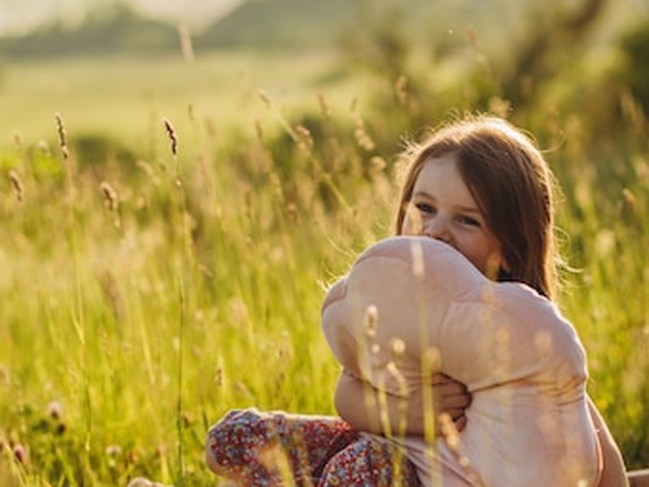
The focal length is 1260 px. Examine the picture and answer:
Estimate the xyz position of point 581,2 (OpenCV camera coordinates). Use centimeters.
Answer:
(373, -349, 1812)

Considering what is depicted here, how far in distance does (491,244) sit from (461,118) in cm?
60

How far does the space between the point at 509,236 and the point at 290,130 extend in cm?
91

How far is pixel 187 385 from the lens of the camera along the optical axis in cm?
432

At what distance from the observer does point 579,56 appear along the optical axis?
722 inches

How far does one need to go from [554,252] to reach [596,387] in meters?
1.49

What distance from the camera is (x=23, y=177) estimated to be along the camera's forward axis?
469 centimetres

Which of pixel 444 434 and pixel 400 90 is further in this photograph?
pixel 400 90

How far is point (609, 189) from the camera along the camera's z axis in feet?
34.0

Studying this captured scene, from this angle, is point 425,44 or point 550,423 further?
point 425,44

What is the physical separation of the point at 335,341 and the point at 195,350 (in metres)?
1.62

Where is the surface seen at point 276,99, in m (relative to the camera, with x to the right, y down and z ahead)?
(-0.16, -0.47, 4.13)

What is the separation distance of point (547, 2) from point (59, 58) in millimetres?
46131

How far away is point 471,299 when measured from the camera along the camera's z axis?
2.76 m

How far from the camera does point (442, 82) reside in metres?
17.1

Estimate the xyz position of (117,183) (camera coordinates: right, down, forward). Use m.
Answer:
(-0.86, -0.25, 5.27)

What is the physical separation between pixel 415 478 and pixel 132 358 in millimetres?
1712

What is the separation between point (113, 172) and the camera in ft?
18.5

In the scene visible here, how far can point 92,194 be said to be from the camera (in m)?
5.99

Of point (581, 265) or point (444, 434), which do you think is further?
point (581, 265)

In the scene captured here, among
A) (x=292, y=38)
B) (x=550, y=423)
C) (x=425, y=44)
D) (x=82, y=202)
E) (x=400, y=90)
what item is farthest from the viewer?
(x=292, y=38)

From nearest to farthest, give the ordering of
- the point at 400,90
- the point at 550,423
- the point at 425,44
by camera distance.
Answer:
the point at 550,423 < the point at 400,90 < the point at 425,44

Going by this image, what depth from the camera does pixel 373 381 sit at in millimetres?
2713
